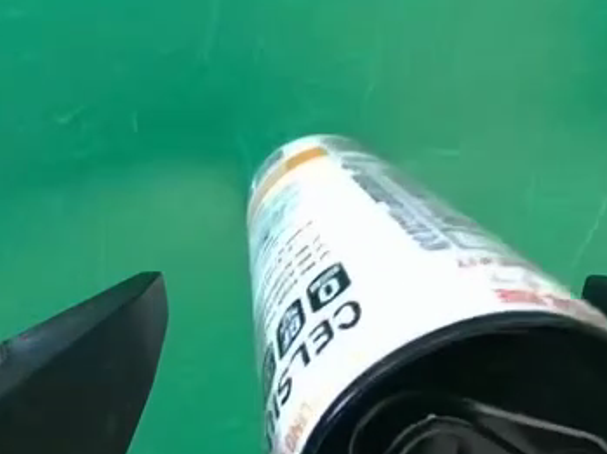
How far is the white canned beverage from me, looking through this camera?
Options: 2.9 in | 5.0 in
2.9 in
